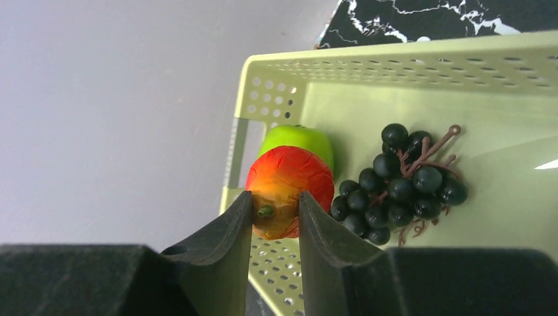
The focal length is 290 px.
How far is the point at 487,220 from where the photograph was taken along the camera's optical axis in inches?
7.18

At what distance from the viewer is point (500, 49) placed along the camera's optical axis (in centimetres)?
11.4

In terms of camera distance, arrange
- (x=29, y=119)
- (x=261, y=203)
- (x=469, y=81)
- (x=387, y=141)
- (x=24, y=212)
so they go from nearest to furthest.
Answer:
1. (x=261, y=203)
2. (x=469, y=81)
3. (x=387, y=141)
4. (x=29, y=119)
5. (x=24, y=212)

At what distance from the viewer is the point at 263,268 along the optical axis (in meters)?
0.27

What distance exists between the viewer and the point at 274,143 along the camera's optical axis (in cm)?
26.9

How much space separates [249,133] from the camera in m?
0.33

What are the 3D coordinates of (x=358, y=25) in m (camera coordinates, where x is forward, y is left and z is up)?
(0.285, -0.080, 0.136)

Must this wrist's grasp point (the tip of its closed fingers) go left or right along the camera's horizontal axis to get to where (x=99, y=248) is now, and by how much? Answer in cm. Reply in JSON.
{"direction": "left", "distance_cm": 2.0}

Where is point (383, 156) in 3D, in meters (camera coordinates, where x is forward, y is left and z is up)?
(0.211, -0.077, 0.003)

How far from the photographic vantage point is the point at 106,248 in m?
0.03

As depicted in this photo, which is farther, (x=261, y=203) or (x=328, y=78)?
(x=328, y=78)

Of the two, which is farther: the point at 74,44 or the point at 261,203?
the point at 74,44

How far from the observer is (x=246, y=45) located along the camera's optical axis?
31.9cm

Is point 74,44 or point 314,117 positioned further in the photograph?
point 314,117

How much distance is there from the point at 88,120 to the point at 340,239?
0.32m

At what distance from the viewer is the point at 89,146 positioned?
1.057ft

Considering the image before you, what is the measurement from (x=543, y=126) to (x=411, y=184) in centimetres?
7.8

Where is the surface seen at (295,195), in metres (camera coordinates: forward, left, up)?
(0.146, -0.008, -0.018)

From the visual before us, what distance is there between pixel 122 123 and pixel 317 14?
0.26 m

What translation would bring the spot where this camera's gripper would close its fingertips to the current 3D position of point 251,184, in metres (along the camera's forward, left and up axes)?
(0.003, 0.013, 0.007)

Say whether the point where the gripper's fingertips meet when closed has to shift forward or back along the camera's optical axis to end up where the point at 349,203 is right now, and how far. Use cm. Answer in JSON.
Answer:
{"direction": "forward", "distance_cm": 8.4}

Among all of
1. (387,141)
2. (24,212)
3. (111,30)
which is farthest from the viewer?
(24,212)

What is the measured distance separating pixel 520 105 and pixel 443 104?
4.5 cm

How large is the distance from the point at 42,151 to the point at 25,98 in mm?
64

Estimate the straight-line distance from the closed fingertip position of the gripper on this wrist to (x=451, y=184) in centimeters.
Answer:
11.8

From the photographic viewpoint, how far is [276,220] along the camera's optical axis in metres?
0.14

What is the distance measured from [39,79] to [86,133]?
6.8 cm
